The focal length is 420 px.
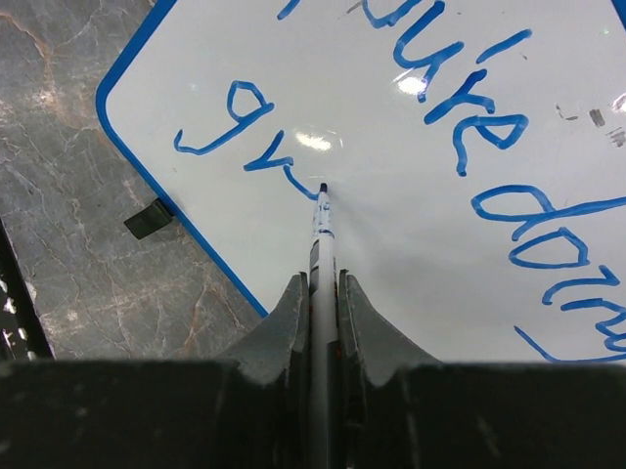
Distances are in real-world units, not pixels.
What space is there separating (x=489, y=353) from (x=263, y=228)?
0.125m

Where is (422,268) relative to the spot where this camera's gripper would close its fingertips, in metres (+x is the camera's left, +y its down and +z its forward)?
(-0.044, -0.002, 0.039)

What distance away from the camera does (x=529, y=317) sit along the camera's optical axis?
0.180 metres

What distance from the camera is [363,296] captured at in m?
0.117

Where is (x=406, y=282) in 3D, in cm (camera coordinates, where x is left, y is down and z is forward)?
(-4.4, 2.3, 19.6)

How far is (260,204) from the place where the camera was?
20.5 centimetres

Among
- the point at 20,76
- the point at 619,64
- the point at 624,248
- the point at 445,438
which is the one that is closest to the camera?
the point at 445,438

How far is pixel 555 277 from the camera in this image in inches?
6.57

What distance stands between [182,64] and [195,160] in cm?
4.4

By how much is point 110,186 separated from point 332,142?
14.3 centimetres

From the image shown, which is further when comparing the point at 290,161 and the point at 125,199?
the point at 125,199

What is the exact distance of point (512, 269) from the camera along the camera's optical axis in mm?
172

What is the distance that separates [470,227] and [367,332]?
3.89 inches

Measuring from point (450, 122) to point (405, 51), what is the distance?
0.030 metres

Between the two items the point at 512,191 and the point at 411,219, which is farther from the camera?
the point at 411,219

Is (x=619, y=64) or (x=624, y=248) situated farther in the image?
(x=624, y=248)

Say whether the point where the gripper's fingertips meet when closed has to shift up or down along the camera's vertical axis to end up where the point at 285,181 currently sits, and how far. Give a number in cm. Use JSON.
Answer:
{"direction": "up", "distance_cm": 4.1}

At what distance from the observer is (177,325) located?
262 millimetres

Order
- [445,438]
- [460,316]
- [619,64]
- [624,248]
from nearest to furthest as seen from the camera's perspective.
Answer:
[445,438]
[619,64]
[624,248]
[460,316]

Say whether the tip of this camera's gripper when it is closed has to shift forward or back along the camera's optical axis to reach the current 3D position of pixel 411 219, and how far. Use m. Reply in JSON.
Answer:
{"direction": "forward", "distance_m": 0.029}

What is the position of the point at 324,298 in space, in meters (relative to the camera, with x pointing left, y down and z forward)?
(-0.003, 0.017, 0.115)

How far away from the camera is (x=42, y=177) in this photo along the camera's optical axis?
0.240 meters

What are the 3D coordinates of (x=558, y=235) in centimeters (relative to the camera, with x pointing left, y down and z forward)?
(-9.5, 0.1, 15.8)

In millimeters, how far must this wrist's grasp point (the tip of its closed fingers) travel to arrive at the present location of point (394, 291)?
63

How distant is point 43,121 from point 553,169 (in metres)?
0.253

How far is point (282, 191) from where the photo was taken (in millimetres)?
196

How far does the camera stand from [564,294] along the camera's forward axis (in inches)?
6.67
